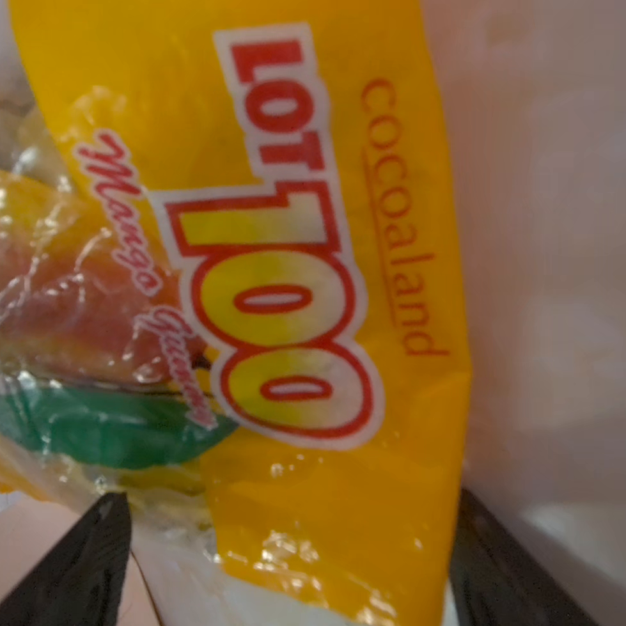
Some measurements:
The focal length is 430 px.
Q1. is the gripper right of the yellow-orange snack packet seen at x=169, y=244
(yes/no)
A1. yes

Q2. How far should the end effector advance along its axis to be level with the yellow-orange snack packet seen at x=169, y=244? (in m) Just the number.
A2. 0.006

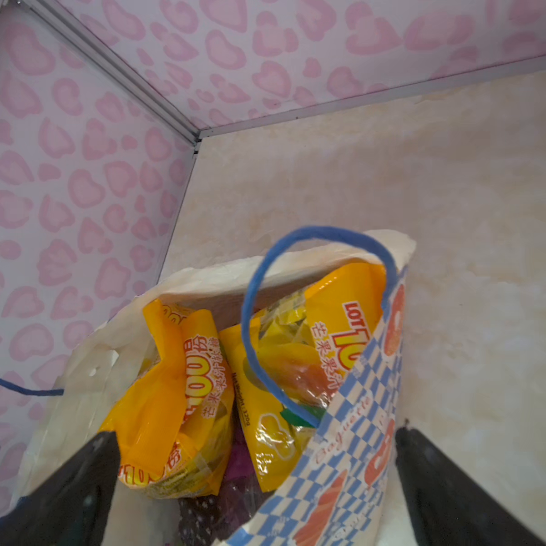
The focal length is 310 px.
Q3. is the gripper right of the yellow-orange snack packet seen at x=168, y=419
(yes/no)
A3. yes

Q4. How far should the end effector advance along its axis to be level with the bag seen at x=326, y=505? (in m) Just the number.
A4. 0.051

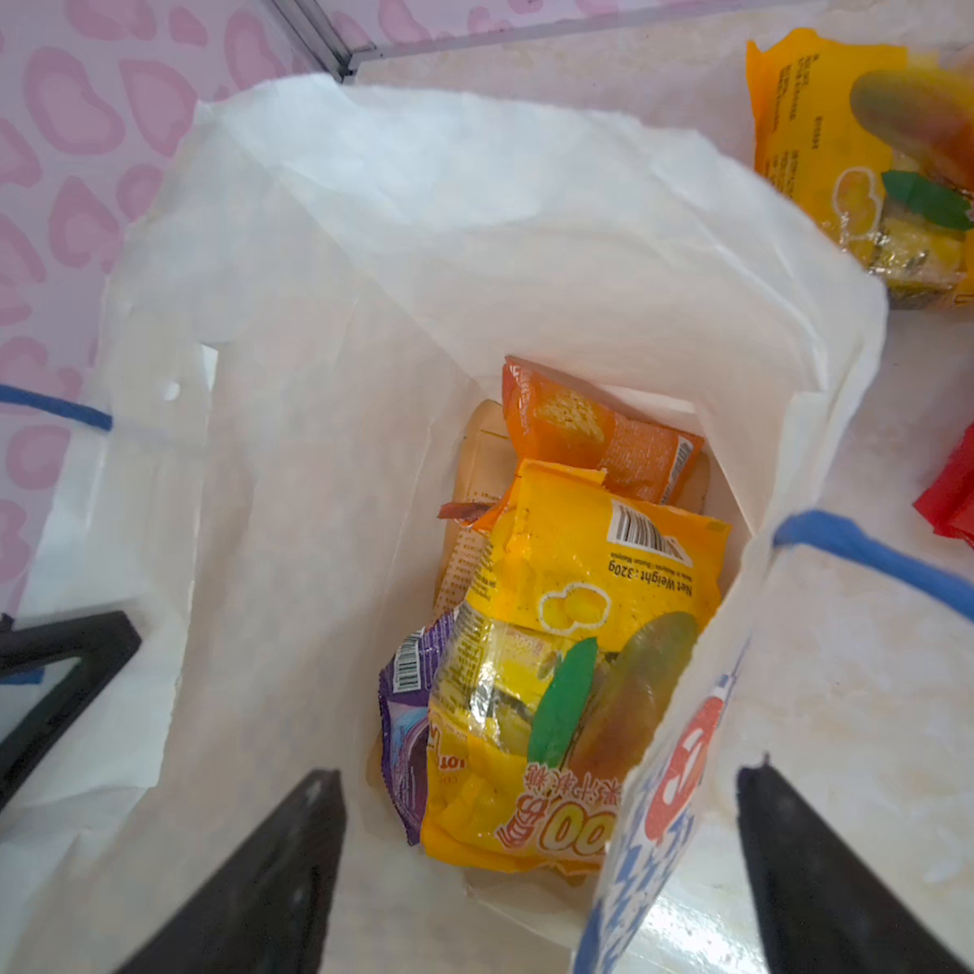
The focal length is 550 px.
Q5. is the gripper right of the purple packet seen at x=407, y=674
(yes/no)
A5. yes

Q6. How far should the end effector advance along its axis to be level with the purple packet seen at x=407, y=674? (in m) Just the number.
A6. 0.164

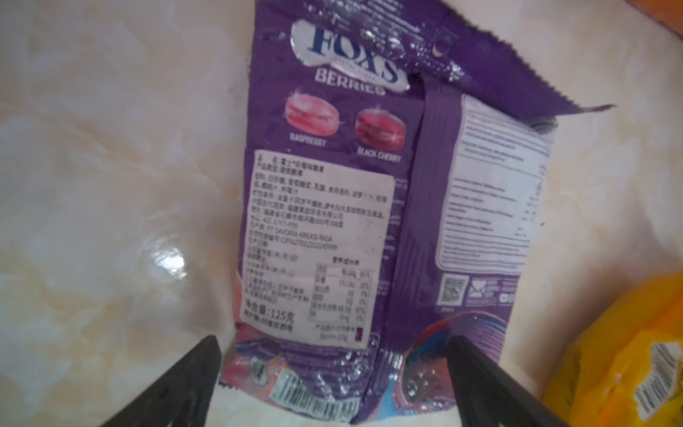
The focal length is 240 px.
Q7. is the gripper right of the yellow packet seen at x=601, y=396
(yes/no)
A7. no

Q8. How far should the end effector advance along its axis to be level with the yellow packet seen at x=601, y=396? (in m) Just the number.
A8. 0.007

